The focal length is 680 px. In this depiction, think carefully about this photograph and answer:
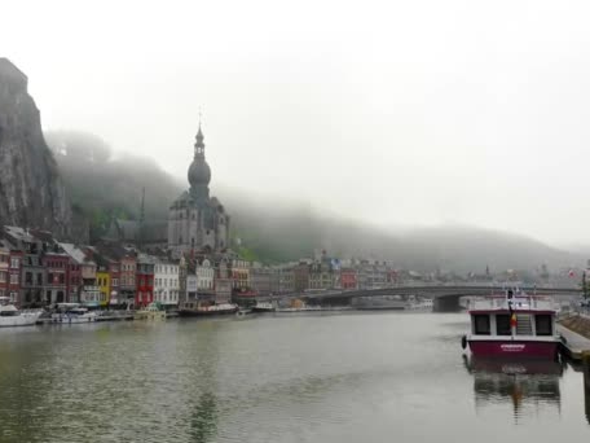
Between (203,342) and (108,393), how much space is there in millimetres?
31270

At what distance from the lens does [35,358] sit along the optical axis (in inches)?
1850

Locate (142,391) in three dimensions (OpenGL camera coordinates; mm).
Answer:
(-7567, -8463, -33522)

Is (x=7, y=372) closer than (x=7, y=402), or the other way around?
(x=7, y=402)

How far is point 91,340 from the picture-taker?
6394cm

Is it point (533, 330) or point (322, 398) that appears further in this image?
point (533, 330)

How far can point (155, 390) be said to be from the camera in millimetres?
34035

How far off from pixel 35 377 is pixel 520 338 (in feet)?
109

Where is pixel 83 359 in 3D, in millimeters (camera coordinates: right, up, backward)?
(-14756, -9607, -46891)

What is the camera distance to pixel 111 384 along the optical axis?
35785 millimetres

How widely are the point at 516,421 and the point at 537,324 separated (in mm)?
25006

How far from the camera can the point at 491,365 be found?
47.0 metres

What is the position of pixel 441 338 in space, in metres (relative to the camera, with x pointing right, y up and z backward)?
(16.03, -12.79, -74.39)

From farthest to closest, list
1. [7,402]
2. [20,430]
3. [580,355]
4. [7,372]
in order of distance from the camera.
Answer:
[580,355] > [7,372] > [7,402] > [20,430]

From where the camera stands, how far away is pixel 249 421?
27.0 meters

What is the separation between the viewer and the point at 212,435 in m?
24.4

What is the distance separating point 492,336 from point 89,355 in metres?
29.9

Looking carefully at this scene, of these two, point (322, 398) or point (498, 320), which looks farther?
point (498, 320)

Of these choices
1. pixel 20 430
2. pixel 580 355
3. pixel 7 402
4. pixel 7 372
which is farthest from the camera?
pixel 580 355

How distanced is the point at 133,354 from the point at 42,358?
6.84 m

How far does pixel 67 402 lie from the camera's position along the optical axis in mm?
30194

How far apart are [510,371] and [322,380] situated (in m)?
13.6

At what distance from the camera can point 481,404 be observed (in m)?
32.1
